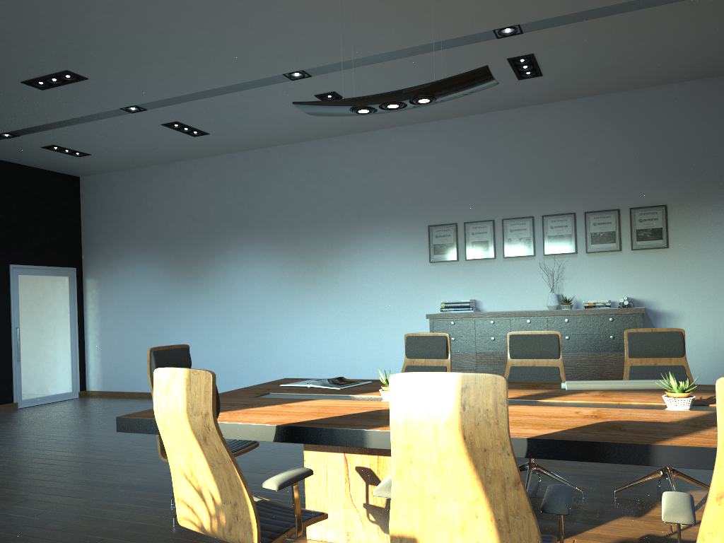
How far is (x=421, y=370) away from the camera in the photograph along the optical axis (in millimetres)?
4974

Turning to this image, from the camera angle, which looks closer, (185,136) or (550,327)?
(550,327)

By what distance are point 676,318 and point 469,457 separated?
19.3ft

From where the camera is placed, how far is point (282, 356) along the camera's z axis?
9024 millimetres

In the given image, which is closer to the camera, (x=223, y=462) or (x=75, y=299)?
(x=223, y=462)

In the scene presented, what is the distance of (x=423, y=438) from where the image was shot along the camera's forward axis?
2078 millimetres

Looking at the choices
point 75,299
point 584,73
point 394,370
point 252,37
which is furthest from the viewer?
point 75,299

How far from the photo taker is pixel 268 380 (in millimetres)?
9123

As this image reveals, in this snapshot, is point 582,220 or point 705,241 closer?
point 705,241

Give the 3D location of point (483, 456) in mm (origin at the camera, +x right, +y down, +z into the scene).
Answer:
(390, 502, 2017)

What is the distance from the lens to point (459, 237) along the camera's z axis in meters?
7.97

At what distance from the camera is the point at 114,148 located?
886 cm

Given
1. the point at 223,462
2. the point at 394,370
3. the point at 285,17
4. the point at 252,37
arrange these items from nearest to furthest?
the point at 223,462, the point at 285,17, the point at 252,37, the point at 394,370

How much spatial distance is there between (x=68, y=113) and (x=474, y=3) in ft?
16.1

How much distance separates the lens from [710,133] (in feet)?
22.4

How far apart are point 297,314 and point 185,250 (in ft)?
7.26

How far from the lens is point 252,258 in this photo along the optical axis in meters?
9.22

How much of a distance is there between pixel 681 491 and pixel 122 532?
3.72m

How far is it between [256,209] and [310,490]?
6181 millimetres

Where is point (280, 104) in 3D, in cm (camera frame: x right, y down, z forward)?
(-94, -226, 722)

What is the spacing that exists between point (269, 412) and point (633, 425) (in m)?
1.80

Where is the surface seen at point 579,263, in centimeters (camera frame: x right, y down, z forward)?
(256, -44, 739)

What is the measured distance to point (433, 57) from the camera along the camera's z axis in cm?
601
